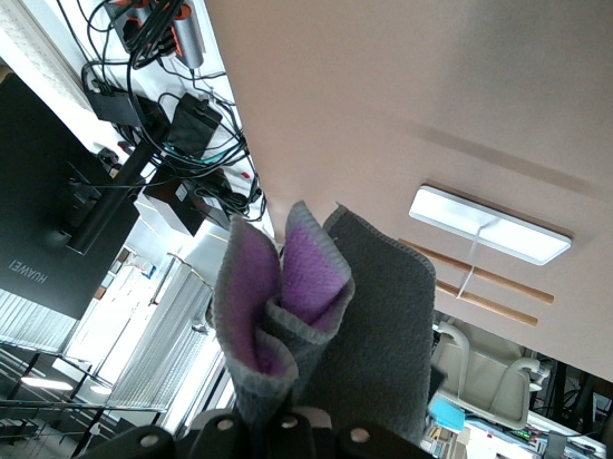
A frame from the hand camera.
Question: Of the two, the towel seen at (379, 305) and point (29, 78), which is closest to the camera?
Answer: the towel seen at (379, 305)

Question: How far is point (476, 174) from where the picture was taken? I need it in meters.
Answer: 0.630 m

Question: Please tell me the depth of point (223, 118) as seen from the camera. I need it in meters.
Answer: 0.827 m

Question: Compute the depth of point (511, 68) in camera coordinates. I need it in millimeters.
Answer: 451 mm

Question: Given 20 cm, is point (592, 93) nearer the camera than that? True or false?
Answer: false

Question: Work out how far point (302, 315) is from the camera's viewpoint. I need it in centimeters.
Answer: 16.4 cm

